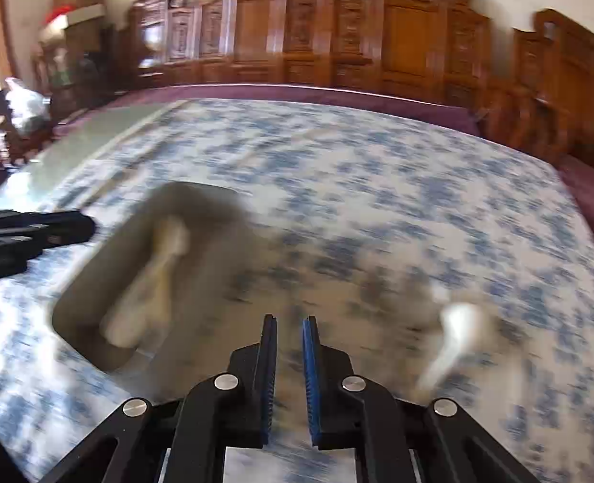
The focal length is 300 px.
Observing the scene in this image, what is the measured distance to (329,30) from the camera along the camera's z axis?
1048mm

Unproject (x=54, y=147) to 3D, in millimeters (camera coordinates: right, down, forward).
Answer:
(-728, -294, 634)

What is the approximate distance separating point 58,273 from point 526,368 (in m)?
0.529

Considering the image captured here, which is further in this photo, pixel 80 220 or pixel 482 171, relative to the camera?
pixel 482 171

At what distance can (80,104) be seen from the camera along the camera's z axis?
51.61 inches

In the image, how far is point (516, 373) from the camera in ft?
0.627

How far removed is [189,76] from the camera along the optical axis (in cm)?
136.4

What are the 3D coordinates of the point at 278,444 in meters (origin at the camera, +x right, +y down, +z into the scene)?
(-0.012, 0.141, 0.170)

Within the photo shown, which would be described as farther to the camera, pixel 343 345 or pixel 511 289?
pixel 511 289

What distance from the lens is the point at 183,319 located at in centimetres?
20.0

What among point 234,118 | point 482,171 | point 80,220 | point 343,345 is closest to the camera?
point 80,220

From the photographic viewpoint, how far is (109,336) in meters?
0.209

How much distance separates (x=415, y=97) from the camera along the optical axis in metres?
1.069

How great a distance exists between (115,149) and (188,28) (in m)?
1.202

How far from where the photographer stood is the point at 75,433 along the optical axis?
15.4cm

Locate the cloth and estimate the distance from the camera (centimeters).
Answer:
(387, 198), 36.9 centimeters

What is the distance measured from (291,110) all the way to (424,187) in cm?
36.5

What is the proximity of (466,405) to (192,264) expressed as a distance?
288 millimetres
